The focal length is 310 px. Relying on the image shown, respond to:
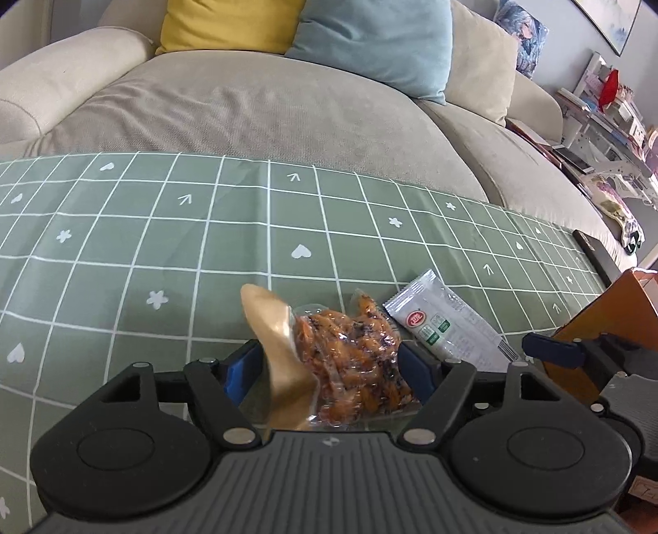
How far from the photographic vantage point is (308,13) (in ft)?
1.884

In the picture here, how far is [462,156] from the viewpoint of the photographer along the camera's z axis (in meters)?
0.548

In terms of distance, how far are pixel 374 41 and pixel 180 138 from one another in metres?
0.600

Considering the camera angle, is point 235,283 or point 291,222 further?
point 291,222

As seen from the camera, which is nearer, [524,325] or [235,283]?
[235,283]

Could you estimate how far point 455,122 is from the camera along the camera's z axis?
2.041ft

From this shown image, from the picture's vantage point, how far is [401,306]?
210 mm

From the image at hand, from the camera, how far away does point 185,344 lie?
0.153m

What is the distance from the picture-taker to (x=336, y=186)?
29.5 centimetres

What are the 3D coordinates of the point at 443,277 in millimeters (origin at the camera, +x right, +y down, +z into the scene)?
(98, 3, 251)

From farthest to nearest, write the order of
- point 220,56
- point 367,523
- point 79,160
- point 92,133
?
point 220,56
point 92,133
point 79,160
point 367,523

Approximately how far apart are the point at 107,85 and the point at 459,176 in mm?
657

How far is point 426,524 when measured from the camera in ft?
0.117

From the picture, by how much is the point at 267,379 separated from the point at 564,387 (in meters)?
0.241

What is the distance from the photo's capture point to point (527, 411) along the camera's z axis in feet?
0.199

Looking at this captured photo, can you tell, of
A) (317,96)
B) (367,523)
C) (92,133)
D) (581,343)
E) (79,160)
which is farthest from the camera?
(317,96)

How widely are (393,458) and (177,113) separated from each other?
1.382 feet

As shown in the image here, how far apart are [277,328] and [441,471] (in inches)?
4.19

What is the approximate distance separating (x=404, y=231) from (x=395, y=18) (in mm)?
708

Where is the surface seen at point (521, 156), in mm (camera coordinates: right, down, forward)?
(505, -311, 650)

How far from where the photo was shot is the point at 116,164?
23.2cm

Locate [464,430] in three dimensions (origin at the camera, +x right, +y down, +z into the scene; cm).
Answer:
(3.1, 3.6, 5.9)

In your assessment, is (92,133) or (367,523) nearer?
(367,523)
